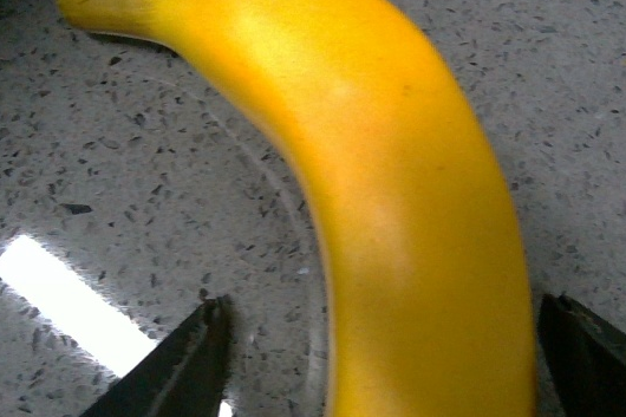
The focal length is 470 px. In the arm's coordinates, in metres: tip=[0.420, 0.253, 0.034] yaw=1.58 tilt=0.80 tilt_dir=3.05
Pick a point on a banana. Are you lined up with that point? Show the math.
Banana: pixel (332, 72)
Spot straight below the gripper: (366, 310)
Gap right in the picture ≈ -0.012 m
Gap up in the picture ≈ 0.038 m
Picture right, in the arm's axes = (cos(yaw), sin(yaw)) = (cos(1.58), sin(1.58)) = (-0.009, 1.000)
Picture up, in the arm's axes = (-sin(yaw), cos(yaw)) = (-1.000, -0.009)
Move = gap right × picture right + gap up × picture up = -0.012 × (-0.009, 1.000) + 0.038 × (-1.000, -0.009) = (-0.038, -0.012) m
Target = tip + move = (0.420, 0.253) + (-0.038, -0.012) = (0.382, 0.241) m
Distance to move = √((-0.038)² + (-0.012)²) = 0.040 m
Lined up (within 0.02 m)? 0.040 ≥ 0.02, so no
